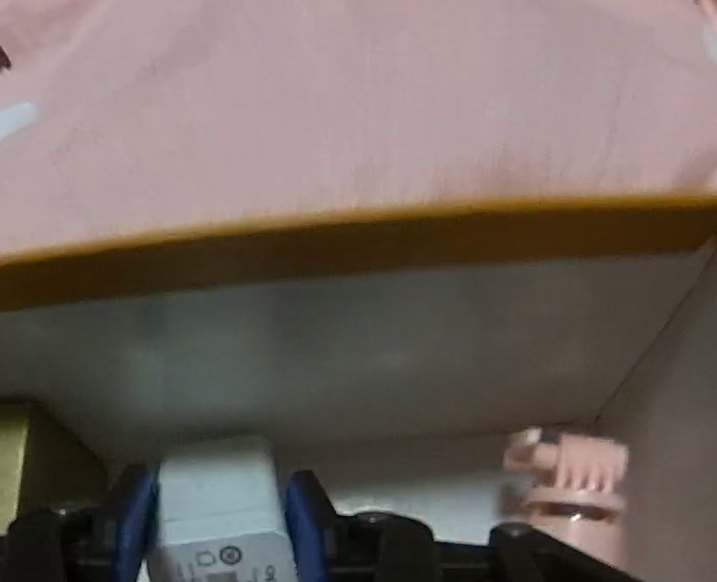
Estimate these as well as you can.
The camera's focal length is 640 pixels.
I need to know which of the pink duvet seen at (233, 51) and the point seen at (572, 472) is farther from the camera. Answer: the pink duvet
Where along the depth axis is the point seen at (198, 251), counting from the camera, in cm? Answer: 11.3 cm
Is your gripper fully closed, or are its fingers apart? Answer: Apart, around an object
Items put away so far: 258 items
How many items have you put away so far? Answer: 258 items
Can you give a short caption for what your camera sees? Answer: Gripper holding a white block in a drawer
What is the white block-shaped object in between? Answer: It is between the two fingers of my gripper.
